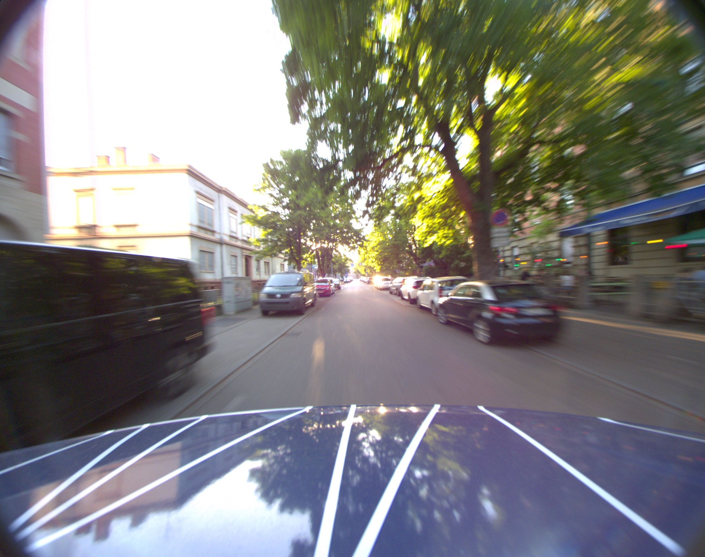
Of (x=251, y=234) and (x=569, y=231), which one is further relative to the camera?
(x=251, y=234)

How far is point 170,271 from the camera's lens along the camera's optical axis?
3551mm

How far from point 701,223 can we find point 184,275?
62.9 feet

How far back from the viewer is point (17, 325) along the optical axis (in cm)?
184

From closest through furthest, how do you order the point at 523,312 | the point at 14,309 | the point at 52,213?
the point at 14,309 → the point at 523,312 → the point at 52,213

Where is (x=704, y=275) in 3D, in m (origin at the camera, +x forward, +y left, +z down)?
(8.96, -12.69, -0.20)

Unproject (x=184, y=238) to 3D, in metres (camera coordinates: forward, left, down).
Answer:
(17.84, 12.20, -3.04)

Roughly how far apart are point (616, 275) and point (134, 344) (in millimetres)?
20976

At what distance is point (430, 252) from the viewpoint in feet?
77.9

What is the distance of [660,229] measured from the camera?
11948 mm

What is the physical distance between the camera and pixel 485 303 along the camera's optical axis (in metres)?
5.55

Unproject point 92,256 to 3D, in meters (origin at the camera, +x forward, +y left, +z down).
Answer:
(10.86, 11.45, -1.10)

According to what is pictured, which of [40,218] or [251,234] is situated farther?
[251,234]

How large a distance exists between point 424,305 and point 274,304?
6401 millimetres

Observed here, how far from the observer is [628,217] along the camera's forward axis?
11429mm

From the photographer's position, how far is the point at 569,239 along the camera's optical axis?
15.0 metres

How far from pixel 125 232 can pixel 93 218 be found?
250cm

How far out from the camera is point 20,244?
29.5 ft

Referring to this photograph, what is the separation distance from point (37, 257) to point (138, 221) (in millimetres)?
9986

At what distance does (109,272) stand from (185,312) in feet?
3.72

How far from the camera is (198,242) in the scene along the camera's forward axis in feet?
62.1

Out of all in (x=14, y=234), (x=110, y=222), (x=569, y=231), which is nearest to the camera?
(x=14, y=234)
